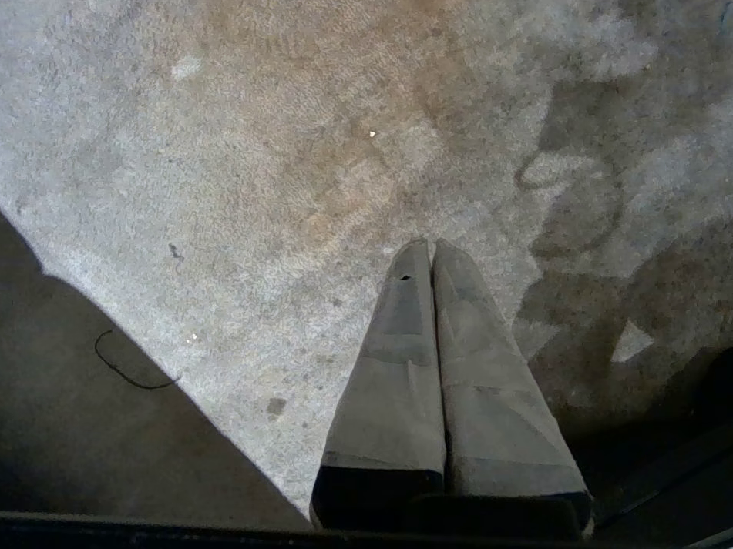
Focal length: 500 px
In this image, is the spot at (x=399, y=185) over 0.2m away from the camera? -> yes
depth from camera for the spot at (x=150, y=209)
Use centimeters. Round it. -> 49cm
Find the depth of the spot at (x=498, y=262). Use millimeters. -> 469mm
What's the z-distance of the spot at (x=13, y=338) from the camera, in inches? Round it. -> 21in
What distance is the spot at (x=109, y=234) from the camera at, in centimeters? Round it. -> 50cm
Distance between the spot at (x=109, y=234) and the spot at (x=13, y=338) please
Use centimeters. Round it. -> 17cm
